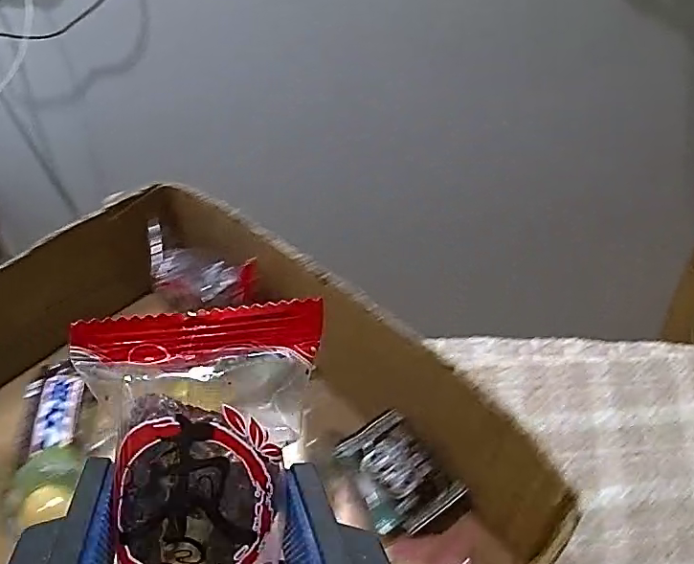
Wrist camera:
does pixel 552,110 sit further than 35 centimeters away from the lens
yep
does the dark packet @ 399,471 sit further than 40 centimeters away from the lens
nope
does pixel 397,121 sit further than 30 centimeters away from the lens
yep
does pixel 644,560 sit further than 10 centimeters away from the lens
yep
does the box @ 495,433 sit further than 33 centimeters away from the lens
nope
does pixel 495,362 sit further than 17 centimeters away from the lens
yep
